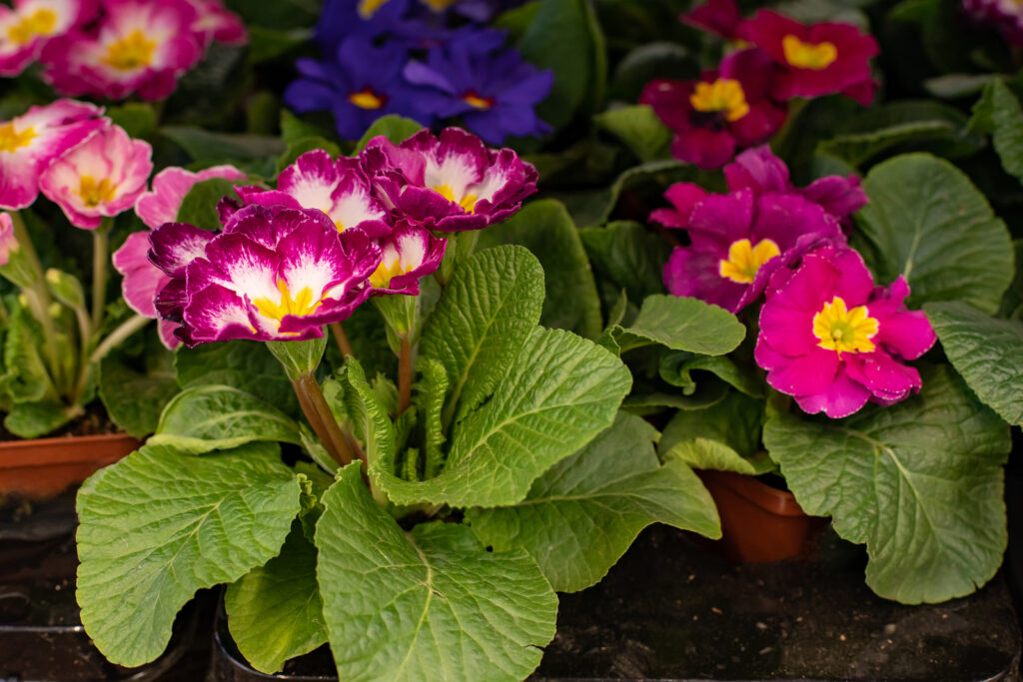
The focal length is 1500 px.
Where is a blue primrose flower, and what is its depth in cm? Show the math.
Pixel: (483, 86)
Edge pixels: (411, 61), (549, 126)
Size in pixels = √((549 − 411)² + (126 − 61)²) = 153 px
True size ≈ 6.0 cm
Distance from the camera = focal length × true size ÷ size in pixels = 1500 × 6.0 ÷ 153 = 58.8 cm
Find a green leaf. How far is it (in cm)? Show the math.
Pixel: (525, 423)
Edge pixels: (397, 503), (609, 353)
Size in pixels = √((609 − 397)² + (503 − 353)²) = 260 px
True size ≈ 7.2 cm
Distance from the camera = focal length × true size ÷ size in pixels = 1500 × 7.2 ÷ 260 = 41.5 cm
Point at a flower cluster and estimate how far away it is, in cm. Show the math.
Pixel: (314, 236)
Edge pixels: (127, 294), (535, 171)
Size in pixels = √((535 − 127)² + (294 − 171)²) = 426 px
True size ≈ 11.9 cm
Distance from the camera = focal length × true size ÷ size in pixels = 1500 × 11.9 ÷ 426 = 41.9 cm
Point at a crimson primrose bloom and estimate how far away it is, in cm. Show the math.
Pixel: (840, 335)
Edge pixels: (768, 294), (920, 381)
Size in pixels = √((920 − 768)² + (381 − 294)²) = 175 px
True size ≈ 5.4 cm
Distance from the camera = focal length × true size ÷ size in pixels = 1500 × 5.4 ÷ 175 = 46.3 cm
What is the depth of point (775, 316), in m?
0.464
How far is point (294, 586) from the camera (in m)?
0.445
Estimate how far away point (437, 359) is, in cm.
46.8
